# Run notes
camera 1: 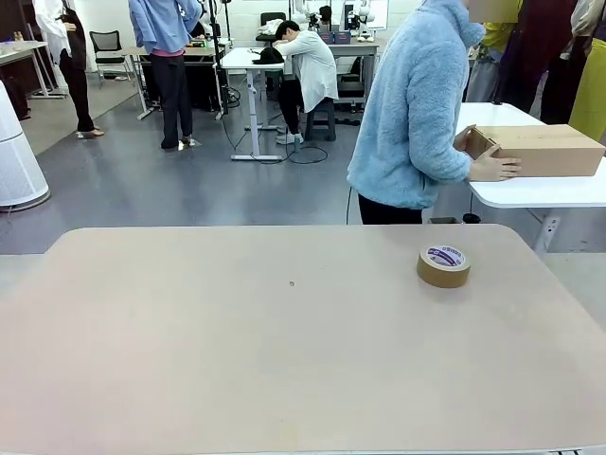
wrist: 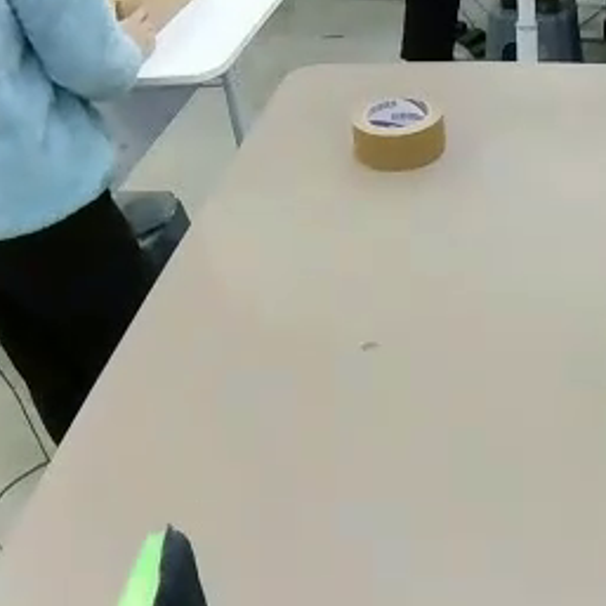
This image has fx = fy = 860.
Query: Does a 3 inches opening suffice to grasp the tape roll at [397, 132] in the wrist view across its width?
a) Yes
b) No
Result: b
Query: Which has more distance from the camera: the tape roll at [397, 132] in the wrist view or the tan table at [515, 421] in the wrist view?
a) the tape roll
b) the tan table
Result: a
